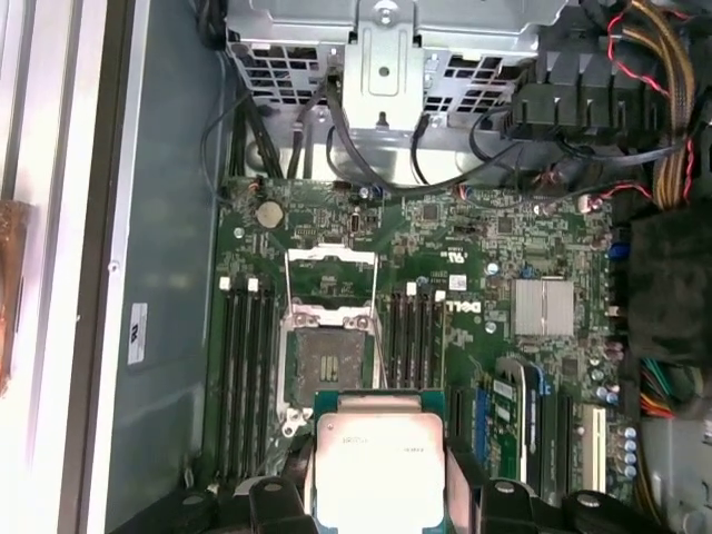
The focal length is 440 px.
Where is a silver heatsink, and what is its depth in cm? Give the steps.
Position in the image: (544, 306)
Endpoints: (513, 307), (574, 307)
Apparent size = 574 - 513 = 61 px
Actual size ≈ 4.6 cm
Distance from the camera = focal length · actual size / apparent size = 440 · 4.6 / 61 = 33.2 cm
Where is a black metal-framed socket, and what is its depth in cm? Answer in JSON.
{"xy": [325, 361], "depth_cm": 32.8}
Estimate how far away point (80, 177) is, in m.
0.357
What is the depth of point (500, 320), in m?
0.334
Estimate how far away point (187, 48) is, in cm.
26.7
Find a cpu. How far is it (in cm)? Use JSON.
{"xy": [378, 461], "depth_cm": 14.5}
